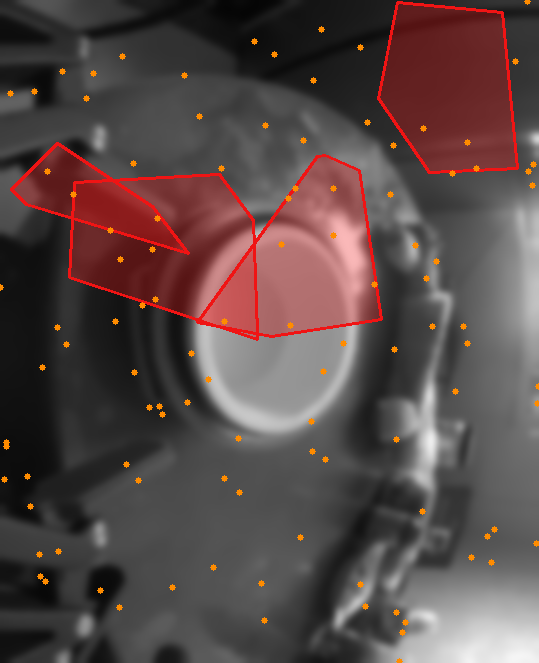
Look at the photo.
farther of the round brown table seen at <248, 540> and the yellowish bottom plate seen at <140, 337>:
the round brown table
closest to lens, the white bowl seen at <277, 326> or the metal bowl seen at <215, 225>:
the metal bowl
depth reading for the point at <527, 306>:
112.7 centimeters
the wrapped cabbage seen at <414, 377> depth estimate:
47.4 centimeters
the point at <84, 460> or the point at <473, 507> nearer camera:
the point at <84, 460>
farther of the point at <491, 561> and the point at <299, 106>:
the point at <491, 561>
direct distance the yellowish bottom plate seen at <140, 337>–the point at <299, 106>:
30.4 centimeters
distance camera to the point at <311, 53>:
96.5 centimeters
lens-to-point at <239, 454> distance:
27.3 centimeters
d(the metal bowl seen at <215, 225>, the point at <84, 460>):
15.2 centimeters
